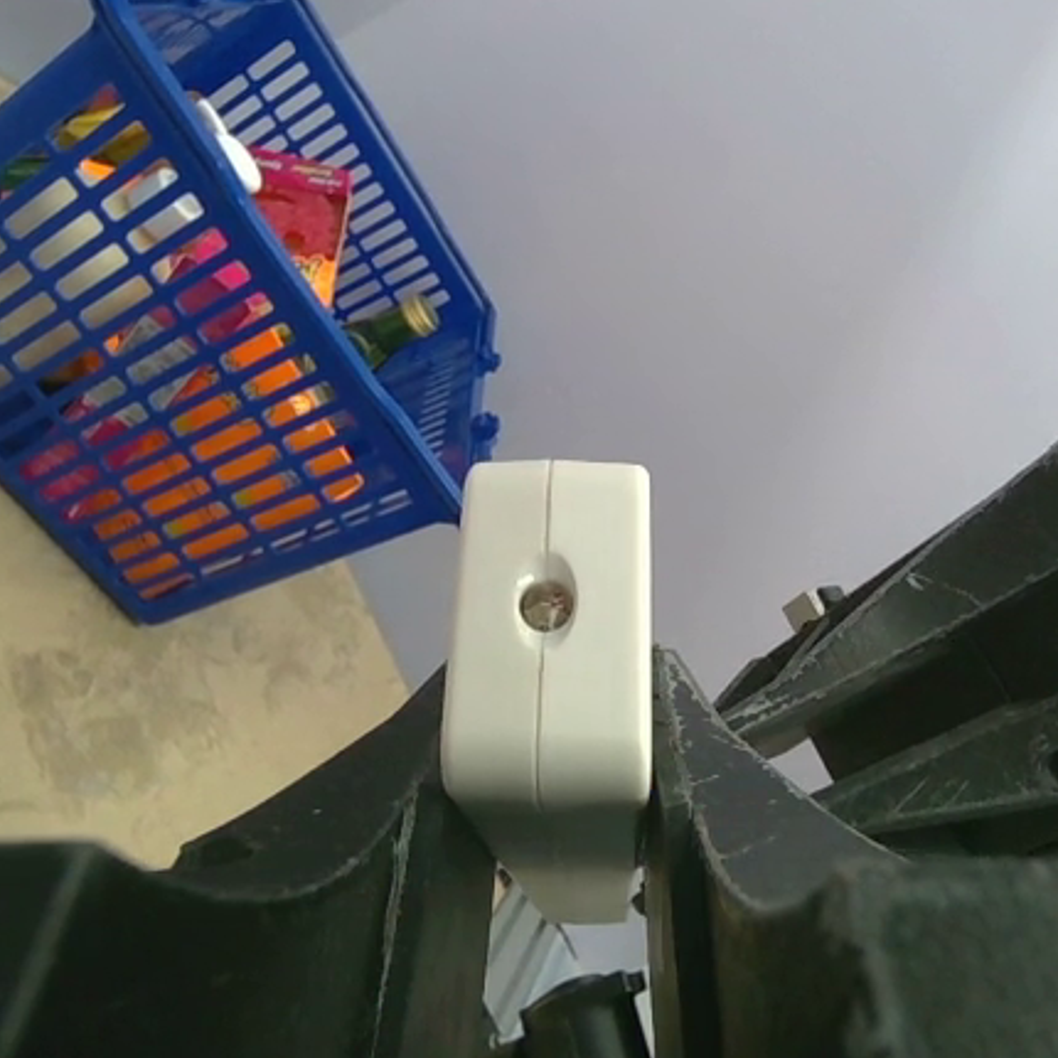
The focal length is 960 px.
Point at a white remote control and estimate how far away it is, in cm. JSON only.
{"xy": [547, 643], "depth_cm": 9.2}
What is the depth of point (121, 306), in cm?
43.5
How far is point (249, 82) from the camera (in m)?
0.71
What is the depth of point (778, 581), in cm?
80.2
